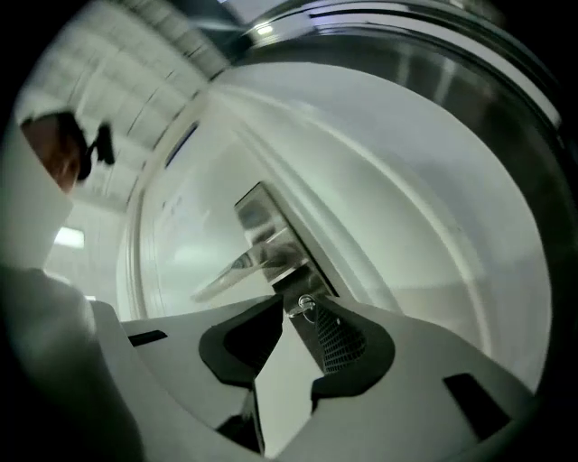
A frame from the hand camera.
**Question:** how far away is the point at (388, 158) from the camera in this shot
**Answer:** 4.1 inches.

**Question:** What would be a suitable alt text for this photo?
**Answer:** A fisheye view from a gripper with black fingertips facing a pale panel that bears a shiny metallic plate.

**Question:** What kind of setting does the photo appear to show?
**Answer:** The photo appears to show a bright indoor space with a white ceiling and artificial lighting.

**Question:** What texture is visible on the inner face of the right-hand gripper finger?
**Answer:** The inner face of the right-hand finger has a fine, grid-like texture.

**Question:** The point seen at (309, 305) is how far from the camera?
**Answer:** 5.9 inches.

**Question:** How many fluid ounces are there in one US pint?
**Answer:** 16 fluid ounces

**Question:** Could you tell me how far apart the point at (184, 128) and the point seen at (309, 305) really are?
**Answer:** 38.8 inches.

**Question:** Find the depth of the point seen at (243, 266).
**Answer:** 5.1 inches.

